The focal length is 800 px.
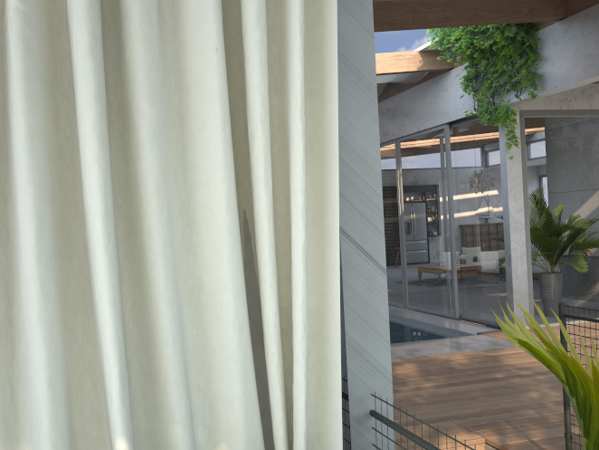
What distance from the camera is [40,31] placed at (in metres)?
1.93

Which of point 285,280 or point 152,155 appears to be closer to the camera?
point 152,155

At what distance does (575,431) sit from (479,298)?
5.65 m

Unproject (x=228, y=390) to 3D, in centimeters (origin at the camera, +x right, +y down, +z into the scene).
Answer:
(-18, 43, 208)

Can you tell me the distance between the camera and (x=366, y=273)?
2326 millimetres

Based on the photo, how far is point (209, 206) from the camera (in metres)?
2.06

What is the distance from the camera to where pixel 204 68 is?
205cm

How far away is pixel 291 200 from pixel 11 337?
76 cm

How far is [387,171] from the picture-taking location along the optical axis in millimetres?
13358

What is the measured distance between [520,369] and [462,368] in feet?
1.75

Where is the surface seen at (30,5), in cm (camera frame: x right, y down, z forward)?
(-63, -51, 190)

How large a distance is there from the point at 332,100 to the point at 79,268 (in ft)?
2.57

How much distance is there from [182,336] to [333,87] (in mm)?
765

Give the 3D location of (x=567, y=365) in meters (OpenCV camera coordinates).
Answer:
(0.39, 0.20, 1.14)

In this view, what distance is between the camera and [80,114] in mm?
1900

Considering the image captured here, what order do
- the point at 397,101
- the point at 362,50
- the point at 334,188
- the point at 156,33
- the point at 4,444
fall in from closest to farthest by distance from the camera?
1. the point at 4,444
2. the point at 156,33
3. the point at 334,188
4. the point at 362,50
5. the point at 397,101

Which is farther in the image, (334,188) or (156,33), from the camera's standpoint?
(334,188)

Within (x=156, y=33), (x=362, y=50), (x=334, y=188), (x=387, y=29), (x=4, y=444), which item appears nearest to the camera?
(x=4, y=444)

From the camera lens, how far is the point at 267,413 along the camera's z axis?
2244mm

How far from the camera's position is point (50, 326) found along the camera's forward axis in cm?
185

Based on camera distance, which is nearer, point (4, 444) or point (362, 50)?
point (4, 444)

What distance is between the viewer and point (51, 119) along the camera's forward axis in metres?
1.96

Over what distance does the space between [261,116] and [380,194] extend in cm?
47
